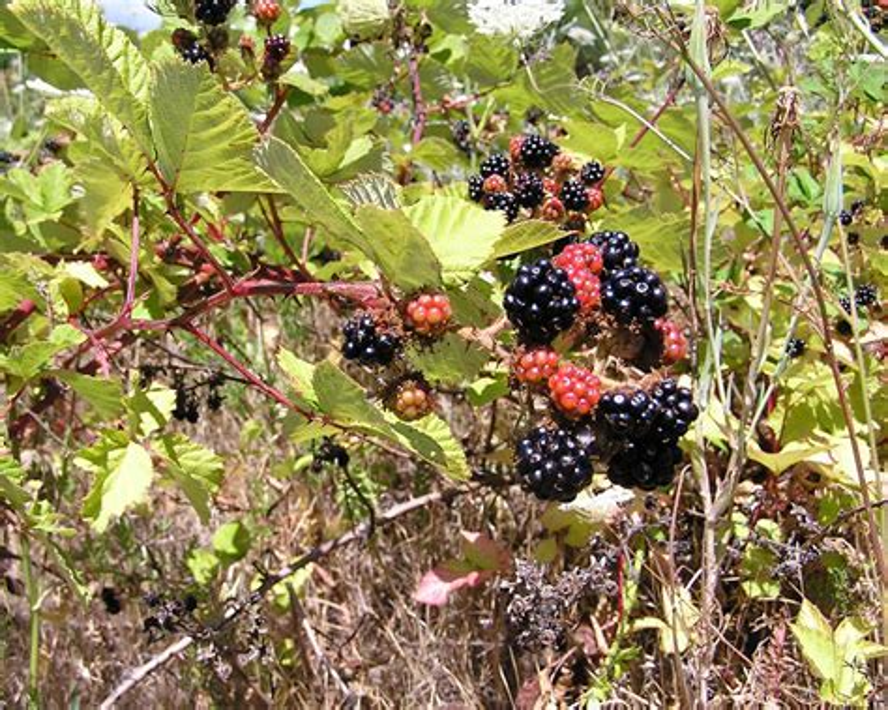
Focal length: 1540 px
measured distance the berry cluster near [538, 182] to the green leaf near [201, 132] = 13.0 cm
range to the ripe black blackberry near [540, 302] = 41.3 cm
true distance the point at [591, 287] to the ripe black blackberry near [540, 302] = 2.0 cm
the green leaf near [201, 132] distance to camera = 41.8 cm
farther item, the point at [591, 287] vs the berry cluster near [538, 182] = the berry cluster near [538, 182]
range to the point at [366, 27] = 63.3 cm
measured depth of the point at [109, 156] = 45.5 cm
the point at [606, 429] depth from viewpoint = 42.5 cm
